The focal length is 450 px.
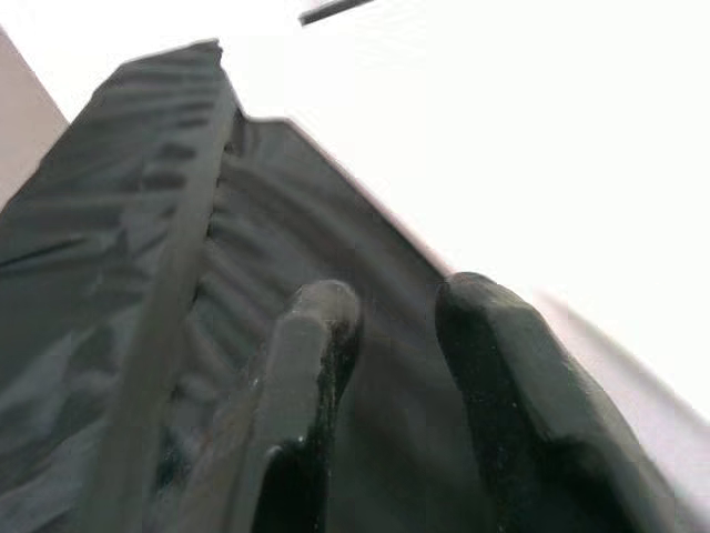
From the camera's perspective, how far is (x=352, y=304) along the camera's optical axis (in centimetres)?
9.2

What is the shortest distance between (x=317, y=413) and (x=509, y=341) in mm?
30

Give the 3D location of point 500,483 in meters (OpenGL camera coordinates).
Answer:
(0.022, -0.034, -0.070)

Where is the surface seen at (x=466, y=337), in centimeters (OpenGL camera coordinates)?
(2.0, -1.3, -8.2)

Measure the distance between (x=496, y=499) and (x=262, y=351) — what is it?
0.148 feet

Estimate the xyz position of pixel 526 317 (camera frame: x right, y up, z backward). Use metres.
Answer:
(0.026, -0.008, -0.070)

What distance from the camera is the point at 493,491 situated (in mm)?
75

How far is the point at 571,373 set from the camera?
0.203 feet

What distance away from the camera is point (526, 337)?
67 mm

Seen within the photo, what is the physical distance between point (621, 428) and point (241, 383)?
0.051 meters

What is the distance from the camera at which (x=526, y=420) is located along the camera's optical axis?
59mm

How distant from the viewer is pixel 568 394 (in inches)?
2.33

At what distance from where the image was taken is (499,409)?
0.068 metres

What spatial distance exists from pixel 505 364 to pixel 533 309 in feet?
0.042

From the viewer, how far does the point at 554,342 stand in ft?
0.219

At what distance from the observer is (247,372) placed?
0.212ft
